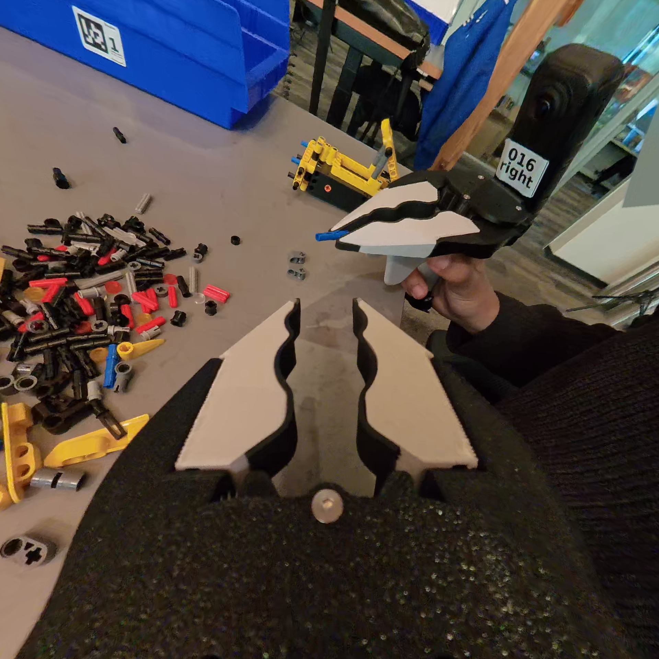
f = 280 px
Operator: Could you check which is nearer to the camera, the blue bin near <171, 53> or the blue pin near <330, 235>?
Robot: the blue pin
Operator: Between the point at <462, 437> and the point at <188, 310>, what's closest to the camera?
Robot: the point at <462, 437>
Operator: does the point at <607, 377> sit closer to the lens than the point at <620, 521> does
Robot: no
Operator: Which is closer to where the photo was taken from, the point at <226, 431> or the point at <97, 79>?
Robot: the point at <226, 431>
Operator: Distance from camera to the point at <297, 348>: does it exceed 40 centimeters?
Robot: no
